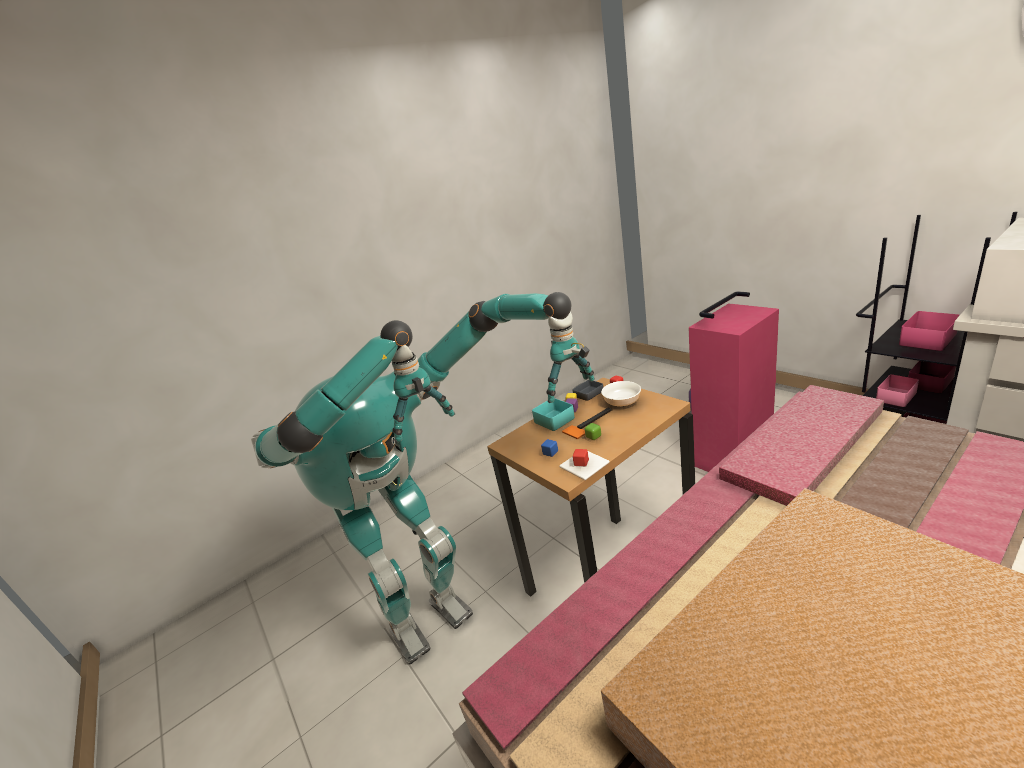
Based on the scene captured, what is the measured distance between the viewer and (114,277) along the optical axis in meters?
1.819

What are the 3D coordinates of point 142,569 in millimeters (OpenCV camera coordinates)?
(-1629, 818, 2100)

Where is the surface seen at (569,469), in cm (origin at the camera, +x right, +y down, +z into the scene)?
(17.2, 25.6, 142.7)

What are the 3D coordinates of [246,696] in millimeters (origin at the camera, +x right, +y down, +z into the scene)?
(-1008, 1187, 1809)

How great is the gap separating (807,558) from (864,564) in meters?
0.099

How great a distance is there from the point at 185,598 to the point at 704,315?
271.6cm

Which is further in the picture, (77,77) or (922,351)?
(922,351)

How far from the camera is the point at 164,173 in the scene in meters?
1.840

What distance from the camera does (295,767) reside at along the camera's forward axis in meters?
1.547

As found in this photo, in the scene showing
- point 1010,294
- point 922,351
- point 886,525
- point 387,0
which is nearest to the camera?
point 886,525

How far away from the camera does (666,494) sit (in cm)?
234.8

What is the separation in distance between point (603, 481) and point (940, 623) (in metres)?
1.720

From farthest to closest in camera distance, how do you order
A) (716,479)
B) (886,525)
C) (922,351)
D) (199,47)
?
(922,351) → (199,47) → (716,479) → (886,525)

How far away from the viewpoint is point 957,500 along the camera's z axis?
119.1 cm

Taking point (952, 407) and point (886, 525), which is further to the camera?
point (952, 407)

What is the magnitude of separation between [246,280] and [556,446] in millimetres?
1570

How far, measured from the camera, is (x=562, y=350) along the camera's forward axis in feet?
4.097

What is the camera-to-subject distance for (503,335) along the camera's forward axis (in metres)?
3.042

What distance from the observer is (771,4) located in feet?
7.331

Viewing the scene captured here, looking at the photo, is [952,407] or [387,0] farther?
[387,0]

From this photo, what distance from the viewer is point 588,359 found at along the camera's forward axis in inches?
141.55

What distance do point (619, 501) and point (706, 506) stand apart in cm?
105.9

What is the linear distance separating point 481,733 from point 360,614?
1.299 metres
